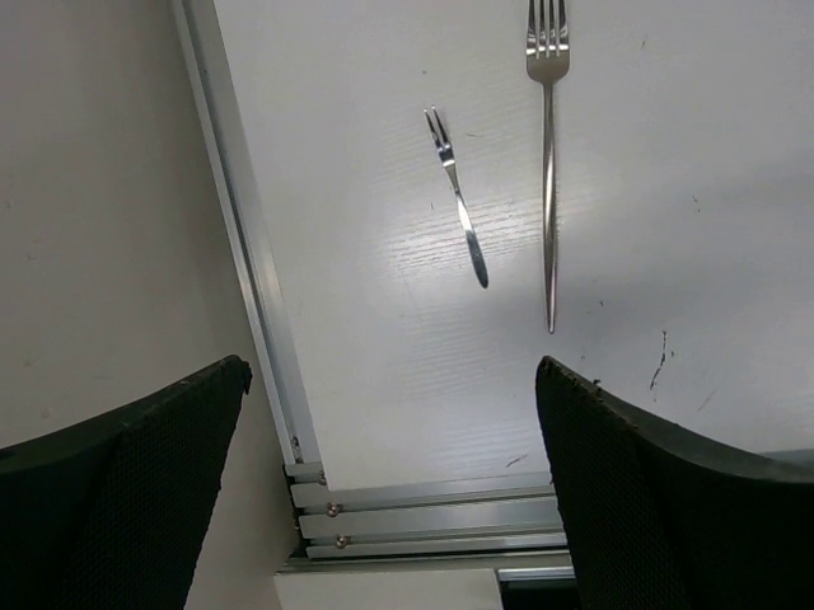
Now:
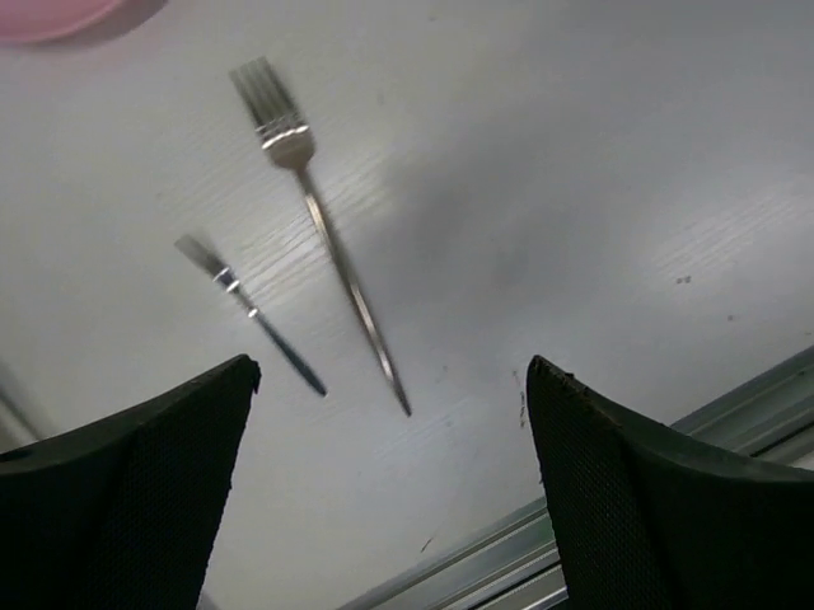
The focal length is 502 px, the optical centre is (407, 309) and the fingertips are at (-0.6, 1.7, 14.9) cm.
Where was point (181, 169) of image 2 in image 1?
[451, 54]
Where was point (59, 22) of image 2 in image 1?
out of view
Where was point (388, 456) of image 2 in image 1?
[516, 365]
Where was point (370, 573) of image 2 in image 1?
[451, 468]
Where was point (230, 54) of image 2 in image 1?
out of view
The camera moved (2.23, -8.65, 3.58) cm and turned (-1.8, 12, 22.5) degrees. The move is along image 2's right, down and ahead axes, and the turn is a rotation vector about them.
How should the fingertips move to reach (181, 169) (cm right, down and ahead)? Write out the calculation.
In image 1: (451, 54)
Lens distortion: small
With the camera's turn undone = (451, 54) rotated by (1.8, -12, -22.5) degrees = (239, 51)
Disparity in y = 51 − 169 = -118 px
Pixels from centre = 51 − 309 = -258 px
Depth = (focal length × move down − pixels from centre × move ahead) / disparity = (502 × (-8.65) − (-258) × 3.58) / (-118) = (-4342.3 − (-923.64)) / (-118) = -3418.66 / (-118) = 29.0 cm
Right of the camera ≈ -13.2 cm
Down from the camera ≈ -8.2 cm
Offset = (right, down, depth) − fingertips = (-13.2, -8.2, 29.0) − (-0.6, 1.7, 14.9) = (-12.6, -9.9, 14.1) cm
Would the fingertips close on that exact spot? no
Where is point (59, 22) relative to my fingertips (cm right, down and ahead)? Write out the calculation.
In image 1: out of view, so can't triangulate
Depth by eye ≈ 26.0 cm
Right of the camera ≈ -18.3 cm
Down from the camera ≈ -15.1 cm
Offset = (right, down, depth) − fingertips = (-18.3, -15.1, 26.0) − (-0.6, 1.7, 14.9) = (-17.7, -16.8, 11.1) cm
Would the fingertips close on that exact spot? no
